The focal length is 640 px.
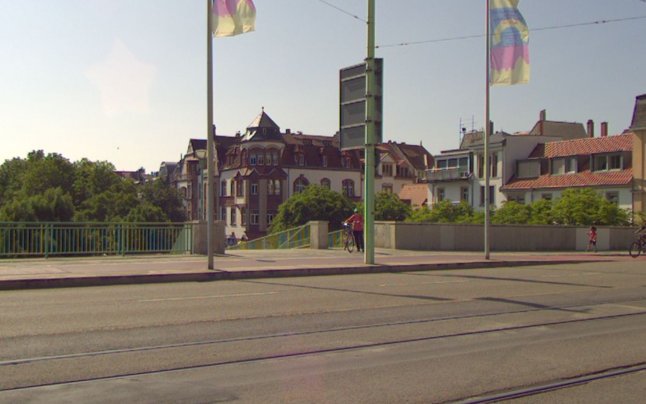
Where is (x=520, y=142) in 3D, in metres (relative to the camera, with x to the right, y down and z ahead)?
(18.31, -5.42, 63.45)

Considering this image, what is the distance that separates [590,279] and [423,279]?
407 centimetres

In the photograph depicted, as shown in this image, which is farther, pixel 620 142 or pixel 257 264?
pixel 620 142

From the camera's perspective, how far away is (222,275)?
1565 centimetres

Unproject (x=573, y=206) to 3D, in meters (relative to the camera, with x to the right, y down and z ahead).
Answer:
(14.70, 0.25, 40.40)

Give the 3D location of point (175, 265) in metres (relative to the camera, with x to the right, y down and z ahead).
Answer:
(-3.72, 1.54, 15.60)

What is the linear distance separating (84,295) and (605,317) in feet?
27.1

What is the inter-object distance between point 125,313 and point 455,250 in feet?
55.9

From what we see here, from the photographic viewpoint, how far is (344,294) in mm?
11860

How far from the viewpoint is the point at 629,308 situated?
10.5m

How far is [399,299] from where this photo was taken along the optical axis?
34.3 ft

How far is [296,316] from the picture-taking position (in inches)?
334

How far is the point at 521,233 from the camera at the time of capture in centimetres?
3114

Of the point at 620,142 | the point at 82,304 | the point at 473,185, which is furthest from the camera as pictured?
the point at 473,185

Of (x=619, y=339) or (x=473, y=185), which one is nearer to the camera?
(x=619, y=339)

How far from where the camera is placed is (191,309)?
30.9ft

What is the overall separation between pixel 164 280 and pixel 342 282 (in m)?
3.98

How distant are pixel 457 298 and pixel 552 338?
3308 millimetres

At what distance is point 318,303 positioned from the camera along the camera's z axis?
1060 centimetres

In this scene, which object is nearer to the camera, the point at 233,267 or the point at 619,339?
the point at 619,339

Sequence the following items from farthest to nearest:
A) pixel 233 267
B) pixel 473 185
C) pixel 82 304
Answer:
pixel 473 185 → pixel 233 267 → pixel 82 304

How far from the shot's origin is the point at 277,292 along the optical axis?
1219 centimetres

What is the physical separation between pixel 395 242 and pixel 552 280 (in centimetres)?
1187
